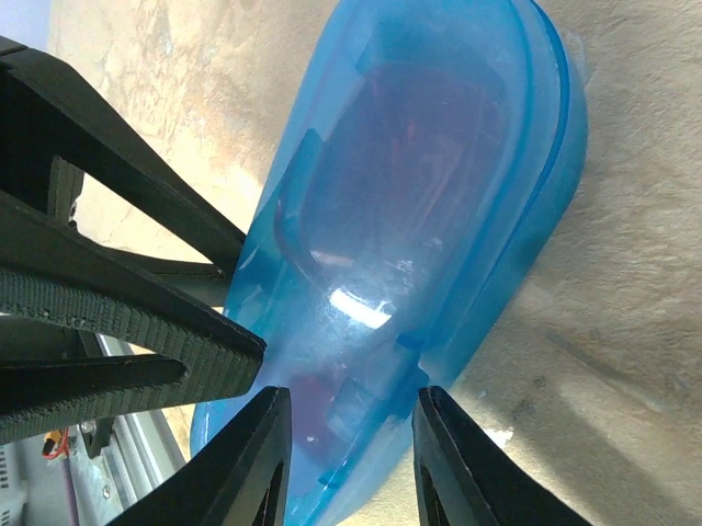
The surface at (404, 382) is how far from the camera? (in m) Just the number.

0.088

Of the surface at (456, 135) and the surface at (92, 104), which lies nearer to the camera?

surface at (456, 135)

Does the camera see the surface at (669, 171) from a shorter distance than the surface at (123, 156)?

yes

